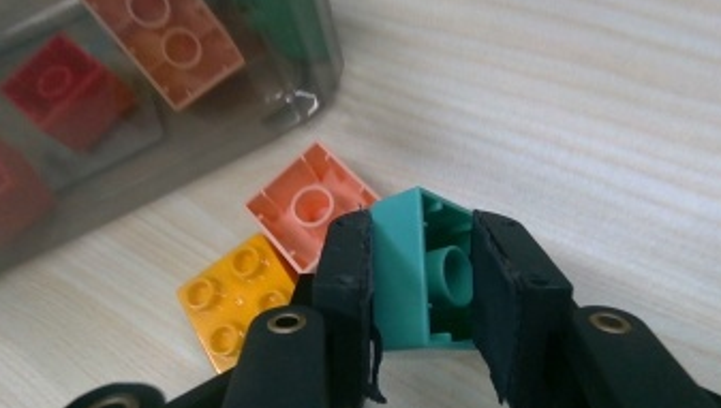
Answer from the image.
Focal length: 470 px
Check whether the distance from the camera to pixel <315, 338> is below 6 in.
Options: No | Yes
Yes
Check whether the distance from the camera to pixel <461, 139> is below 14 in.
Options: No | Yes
Yes
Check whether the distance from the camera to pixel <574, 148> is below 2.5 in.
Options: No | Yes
No
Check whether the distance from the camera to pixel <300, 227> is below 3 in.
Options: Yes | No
No
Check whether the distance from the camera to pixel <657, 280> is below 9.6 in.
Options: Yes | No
Yes
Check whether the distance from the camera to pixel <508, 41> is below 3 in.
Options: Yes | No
No
